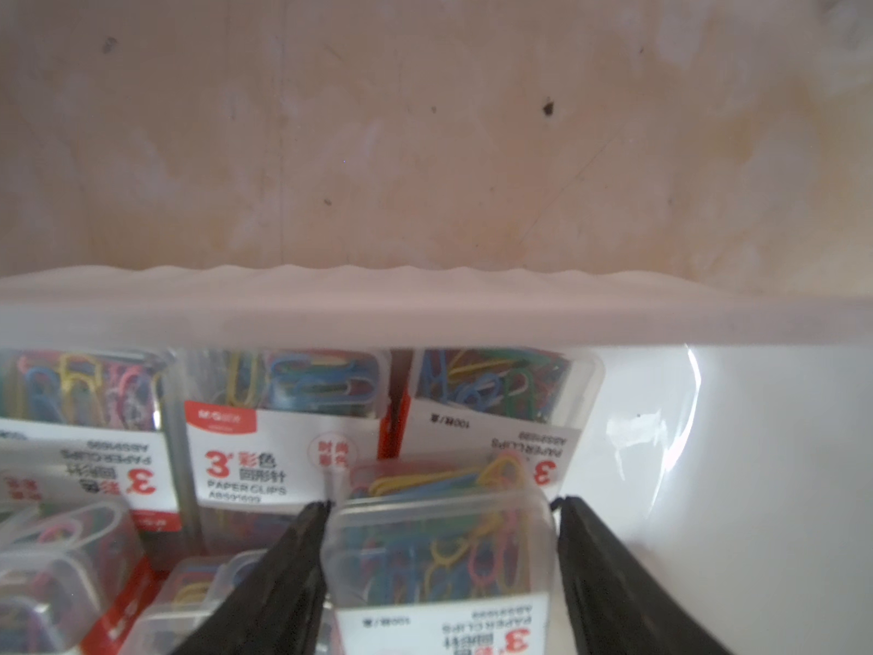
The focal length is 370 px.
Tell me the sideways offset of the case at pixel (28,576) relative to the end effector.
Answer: 3.6 in left
